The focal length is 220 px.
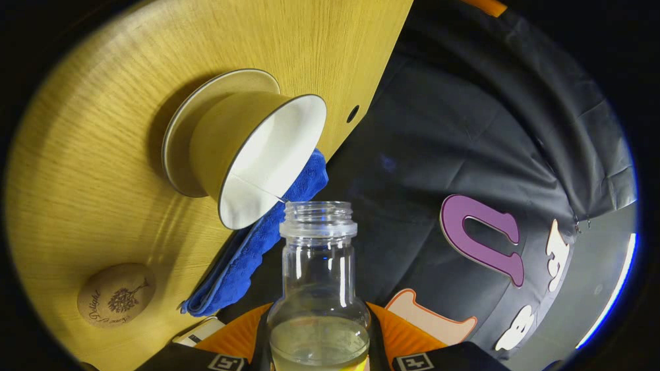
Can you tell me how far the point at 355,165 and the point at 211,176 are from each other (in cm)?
56.3

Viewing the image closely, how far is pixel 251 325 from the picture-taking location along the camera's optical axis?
0.086 meters

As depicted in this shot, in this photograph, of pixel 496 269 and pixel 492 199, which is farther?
pixel 492 199

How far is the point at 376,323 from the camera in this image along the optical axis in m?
0.091

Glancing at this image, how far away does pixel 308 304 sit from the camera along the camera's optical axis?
91 mm

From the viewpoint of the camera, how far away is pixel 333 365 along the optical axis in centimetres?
6.8

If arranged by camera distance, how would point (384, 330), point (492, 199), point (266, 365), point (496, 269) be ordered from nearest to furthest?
1. point (266, 365)
2. point (384, 330)
3. point (496, 269)
4. point (492, 199)

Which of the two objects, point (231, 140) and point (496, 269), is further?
point (496, 269)

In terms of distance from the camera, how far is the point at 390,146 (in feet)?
1.987

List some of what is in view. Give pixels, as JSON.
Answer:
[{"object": "wooden bench", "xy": [97, 132]}, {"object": "cream ceramic teacup", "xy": [259, 159]}, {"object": "tree drawing", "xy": [116, 294]}]

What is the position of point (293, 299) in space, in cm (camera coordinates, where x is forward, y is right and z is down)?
(9.5, -2.0, 6.8)

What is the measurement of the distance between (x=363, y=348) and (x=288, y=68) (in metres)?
0.257

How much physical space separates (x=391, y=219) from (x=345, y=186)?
0.579 ft

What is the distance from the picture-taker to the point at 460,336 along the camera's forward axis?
415mm

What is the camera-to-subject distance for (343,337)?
7.8 centimetres

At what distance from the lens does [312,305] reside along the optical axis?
9.0 cm

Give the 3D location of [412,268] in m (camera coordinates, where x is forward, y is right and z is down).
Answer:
(0.521, 0.240, 0.262)

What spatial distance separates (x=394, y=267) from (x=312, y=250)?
0.530 meters
